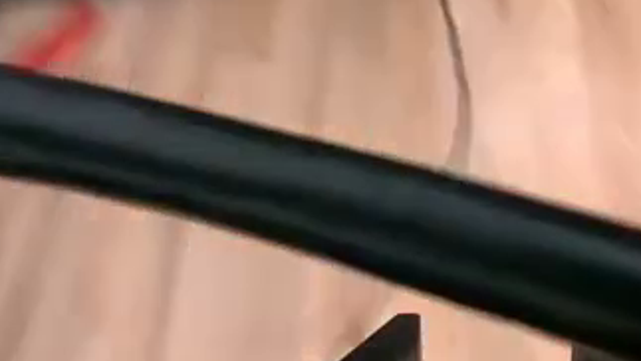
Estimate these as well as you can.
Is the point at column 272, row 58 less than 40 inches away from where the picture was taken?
yes

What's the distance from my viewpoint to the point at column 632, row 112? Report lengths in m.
0.373

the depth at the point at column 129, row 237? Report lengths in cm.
46.4

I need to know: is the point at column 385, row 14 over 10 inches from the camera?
yes

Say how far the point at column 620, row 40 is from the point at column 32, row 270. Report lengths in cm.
42.9

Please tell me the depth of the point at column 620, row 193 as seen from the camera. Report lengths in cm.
35.0

